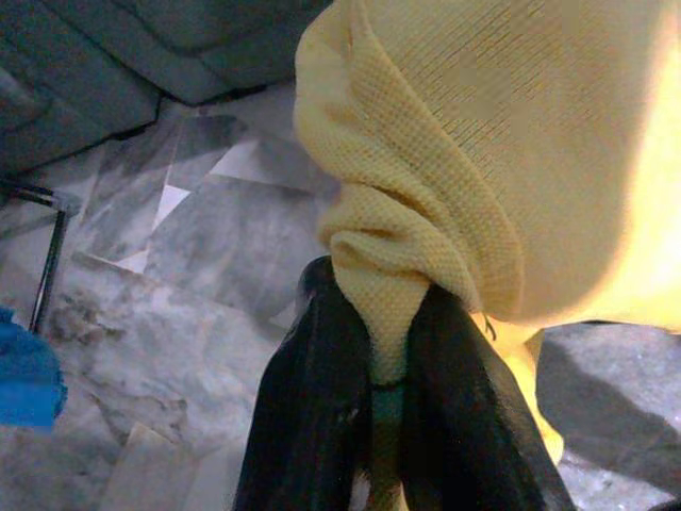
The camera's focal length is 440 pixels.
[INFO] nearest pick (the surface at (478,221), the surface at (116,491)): the surface at (478,221)
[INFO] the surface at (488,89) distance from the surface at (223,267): 95.4 cm
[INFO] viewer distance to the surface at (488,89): 7.8 cm
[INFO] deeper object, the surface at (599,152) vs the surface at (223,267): the surface at (223,267)
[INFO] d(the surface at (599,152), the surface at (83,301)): 127.9 cm
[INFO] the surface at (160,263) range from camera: 106.2 cm
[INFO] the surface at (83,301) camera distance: 112.5 cm
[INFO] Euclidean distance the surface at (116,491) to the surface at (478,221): 109.4 cm
